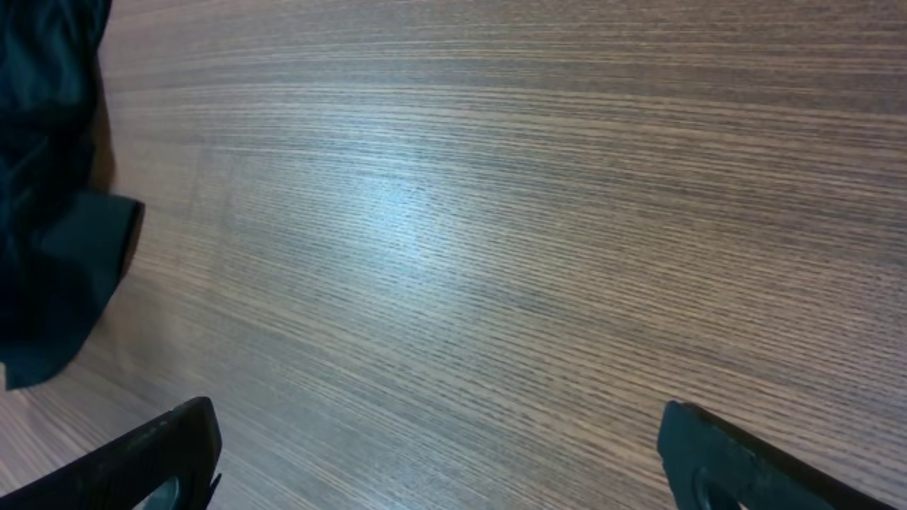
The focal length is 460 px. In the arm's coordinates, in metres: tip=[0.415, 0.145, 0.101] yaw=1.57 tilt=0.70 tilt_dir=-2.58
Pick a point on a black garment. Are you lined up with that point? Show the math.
Black garment: at (67, 225)
Spot straight below the gripper: (558, 370)
Error right in the image ~ -0.351 m
Error up in the image ~ 0.089 m
Image right, in the arm's axes = (cos(yaw), sin(yaw)) = (cos(1.57), sin(1.57)) = (0.001, 1.000)
Image up, in the arm's axes = (-sin(yaw), cos(yaw)) = (-1.000, 0.001)
Move = error right * image right + error up * image up = -0.351 * (0.001, 1.000) + 0.089 * (-1.000, 0.001) = (-0.089, -0.351) m
Goal = tip + move = (0.415, 0.145) + (-0.089, -0.351) = (0.326, -0.206) m
Distance to move = sqrt((-0.089)**2 + (-0.351)**2) = 0.362 m
Lined up (within 0.02 m)? 0.362 >= 0.02, so no
